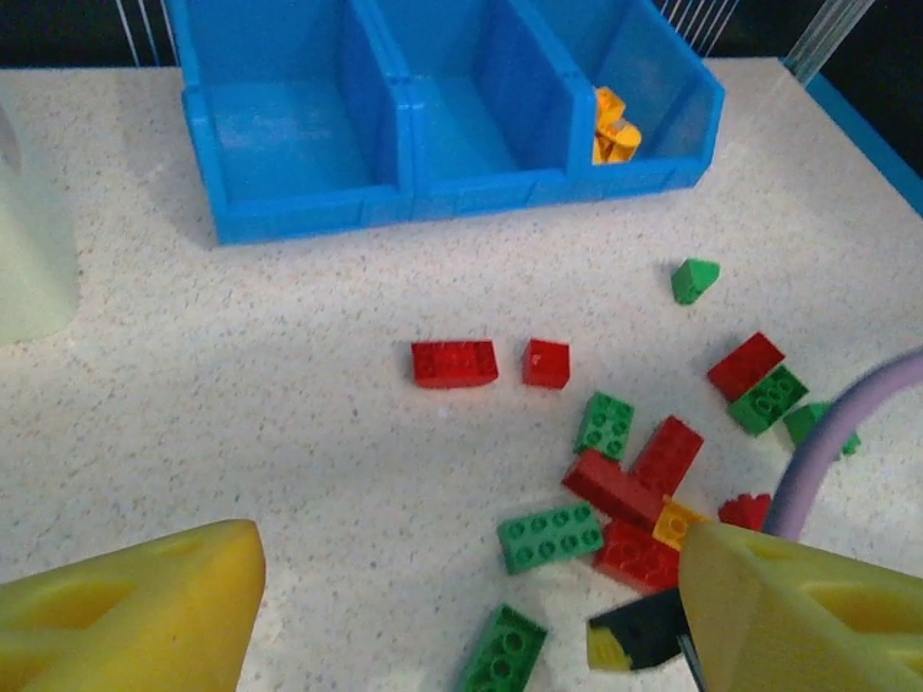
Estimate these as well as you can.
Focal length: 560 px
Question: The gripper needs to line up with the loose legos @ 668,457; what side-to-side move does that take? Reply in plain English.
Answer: About 14.6 cm right.

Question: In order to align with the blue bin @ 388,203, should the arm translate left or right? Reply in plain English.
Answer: From what I can see, left.

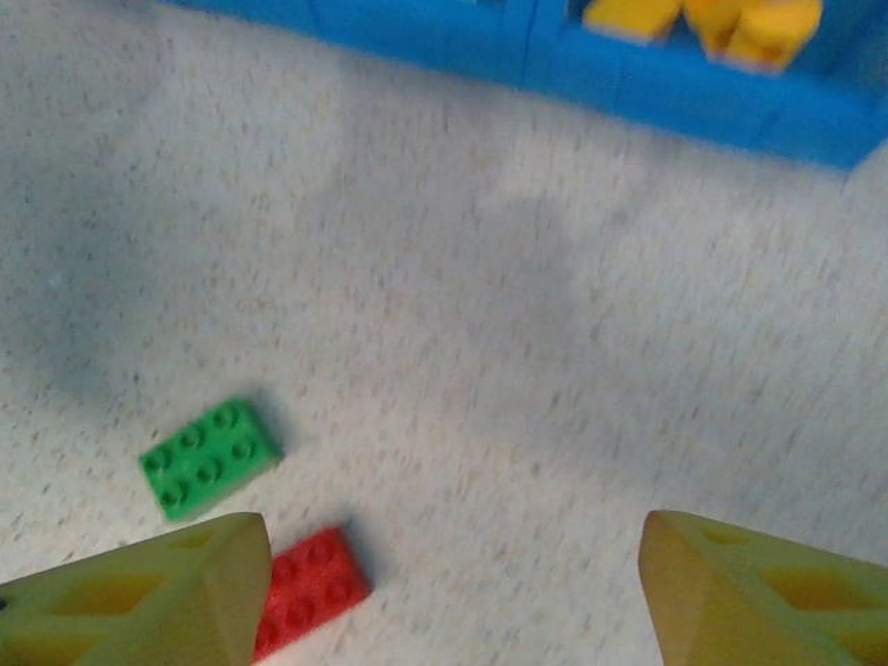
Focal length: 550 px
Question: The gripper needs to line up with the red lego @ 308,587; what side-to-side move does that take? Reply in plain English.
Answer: About 5.4 cm left.

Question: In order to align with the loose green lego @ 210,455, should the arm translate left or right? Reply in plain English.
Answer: From what I can see, left.

